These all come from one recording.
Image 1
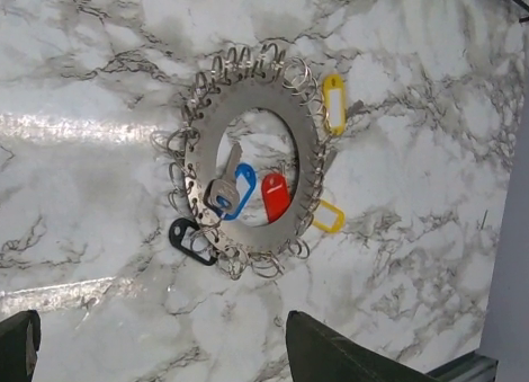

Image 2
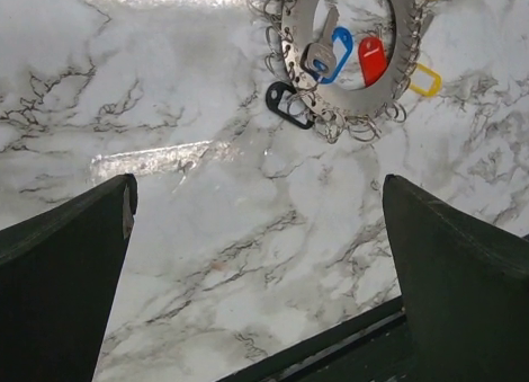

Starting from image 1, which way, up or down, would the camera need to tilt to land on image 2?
down
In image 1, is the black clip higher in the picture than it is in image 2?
no
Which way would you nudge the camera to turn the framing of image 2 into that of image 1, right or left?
right
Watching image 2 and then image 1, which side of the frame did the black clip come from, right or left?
right
